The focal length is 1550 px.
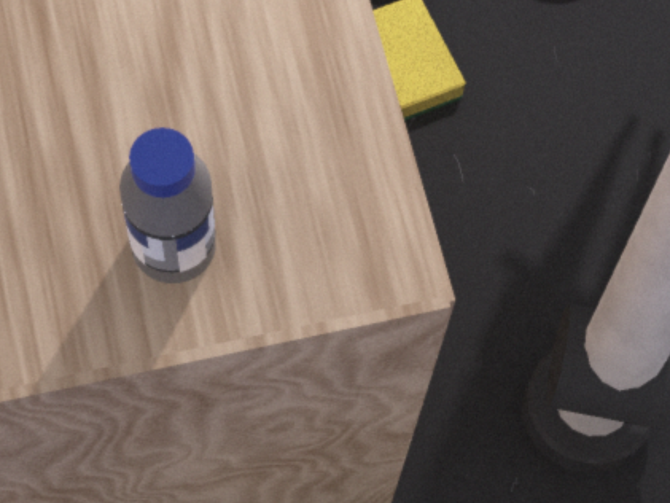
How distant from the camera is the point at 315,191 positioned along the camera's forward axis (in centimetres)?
82.7

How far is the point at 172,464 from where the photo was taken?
948 millimetres

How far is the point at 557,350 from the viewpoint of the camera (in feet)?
3.809

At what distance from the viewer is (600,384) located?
3.661 feet

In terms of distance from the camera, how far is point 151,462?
93.4cm

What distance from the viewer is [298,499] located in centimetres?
110.7

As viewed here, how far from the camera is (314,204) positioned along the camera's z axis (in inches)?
32.44
